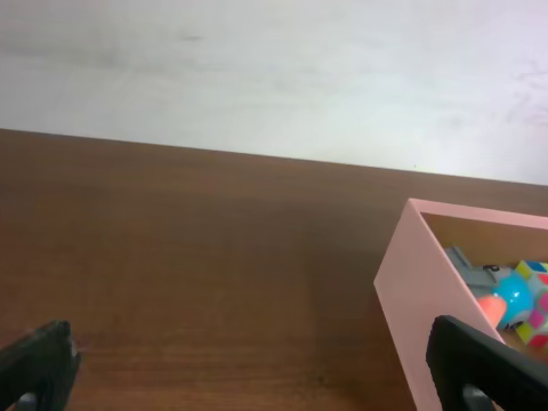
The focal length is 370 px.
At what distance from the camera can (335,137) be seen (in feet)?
2.114

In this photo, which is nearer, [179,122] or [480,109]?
[179,122]

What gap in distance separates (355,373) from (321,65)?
45.5 centimetres

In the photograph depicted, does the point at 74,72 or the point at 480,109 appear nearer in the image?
the point at 74,72

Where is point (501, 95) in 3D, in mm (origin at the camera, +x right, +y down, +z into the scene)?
(383, -186, 640)

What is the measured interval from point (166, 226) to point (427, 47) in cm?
48.3

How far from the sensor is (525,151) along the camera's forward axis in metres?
0.700

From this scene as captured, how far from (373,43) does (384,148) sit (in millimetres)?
178

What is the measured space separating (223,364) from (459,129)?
586 millimetres

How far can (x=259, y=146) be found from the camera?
0.637 meters

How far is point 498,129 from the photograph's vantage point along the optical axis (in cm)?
67.2

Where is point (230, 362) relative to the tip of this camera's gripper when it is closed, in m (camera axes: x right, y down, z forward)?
(-0.029, 0.087, 0.189)

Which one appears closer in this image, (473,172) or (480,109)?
(480,109)

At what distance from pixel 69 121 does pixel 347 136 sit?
1.514 feet

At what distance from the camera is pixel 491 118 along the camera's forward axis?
660mm

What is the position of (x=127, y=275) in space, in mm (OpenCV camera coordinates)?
(-138, 66, 342)

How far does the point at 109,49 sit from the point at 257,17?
22.4 centimetres

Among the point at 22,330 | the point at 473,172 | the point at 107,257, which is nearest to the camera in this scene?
the point at 22,330

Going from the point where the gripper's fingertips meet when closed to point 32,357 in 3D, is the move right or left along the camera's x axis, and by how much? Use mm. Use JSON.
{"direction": "left", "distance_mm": 45}

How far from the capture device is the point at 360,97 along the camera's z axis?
61.5 centimetres

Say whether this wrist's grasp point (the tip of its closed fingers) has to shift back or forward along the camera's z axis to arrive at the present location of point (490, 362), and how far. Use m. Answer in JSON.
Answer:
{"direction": "back", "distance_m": 0.021}

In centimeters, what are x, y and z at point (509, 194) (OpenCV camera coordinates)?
(41.9, -1.9, 67.6)

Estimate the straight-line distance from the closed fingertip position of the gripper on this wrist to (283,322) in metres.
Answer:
0.243

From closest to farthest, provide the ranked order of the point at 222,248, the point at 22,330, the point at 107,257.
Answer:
the point at 22,330 → the point at 107,257 → the point at 222,248

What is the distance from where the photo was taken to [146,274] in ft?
1.141

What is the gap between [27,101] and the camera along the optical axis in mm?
556

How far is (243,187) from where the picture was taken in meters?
0.530
